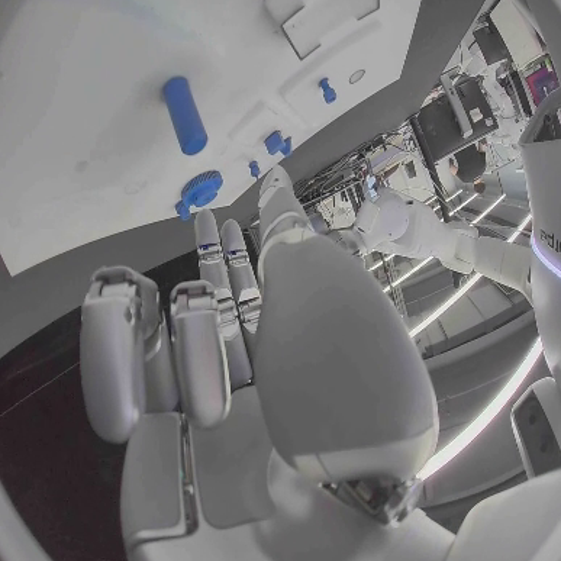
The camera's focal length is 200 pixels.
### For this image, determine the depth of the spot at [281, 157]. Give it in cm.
33.4 centimeters

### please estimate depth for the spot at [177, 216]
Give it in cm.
31.8 centimeters

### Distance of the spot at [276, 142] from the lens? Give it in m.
0.221 meters

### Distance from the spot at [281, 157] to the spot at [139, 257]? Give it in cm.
34.8 centimeters

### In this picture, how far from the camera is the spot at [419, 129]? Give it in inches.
18.4 inches

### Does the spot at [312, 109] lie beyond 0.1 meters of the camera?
Yes

